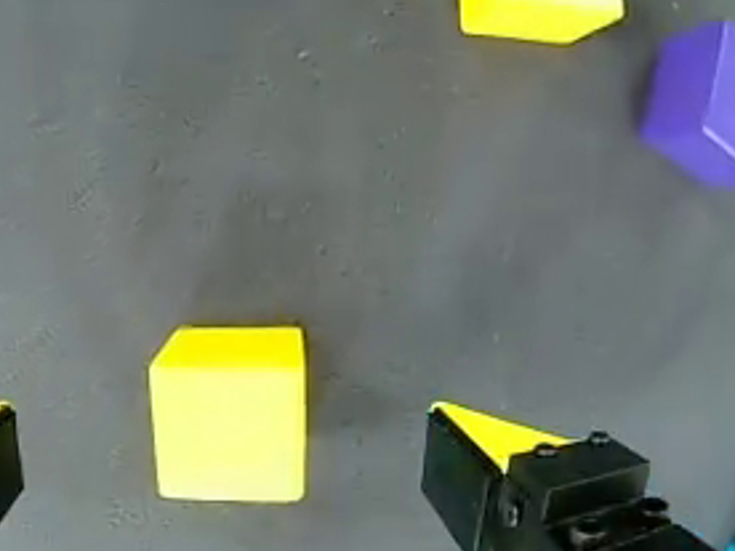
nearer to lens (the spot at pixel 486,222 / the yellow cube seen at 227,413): The yellow cube seen at 227,413
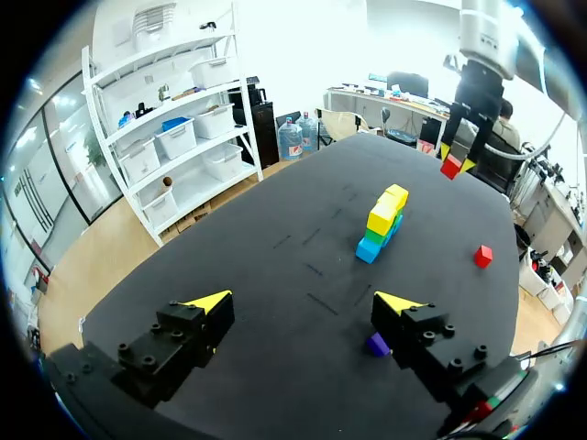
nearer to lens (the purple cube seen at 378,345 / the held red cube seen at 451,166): The purple cube
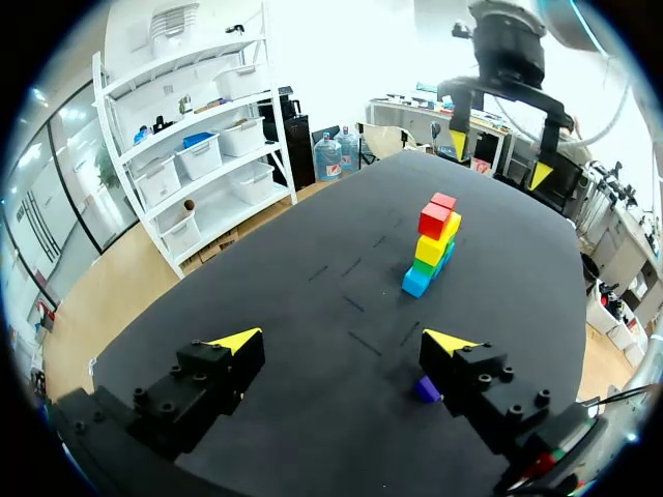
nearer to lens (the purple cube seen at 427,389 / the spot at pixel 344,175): The purple cube seen at 427,389
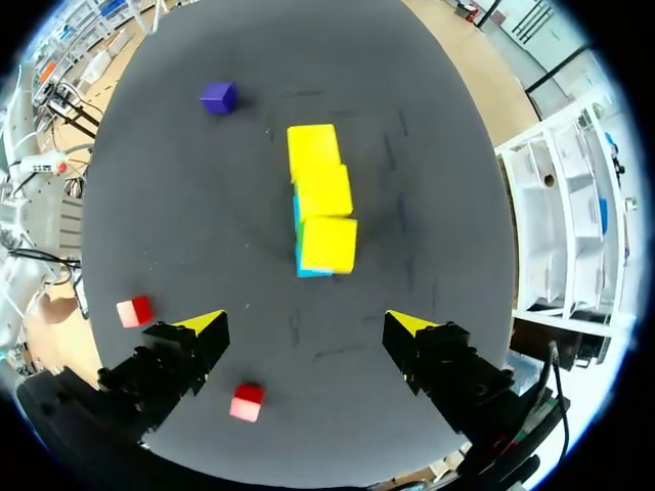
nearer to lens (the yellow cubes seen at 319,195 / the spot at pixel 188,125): The yellow cubes seen at 319,195
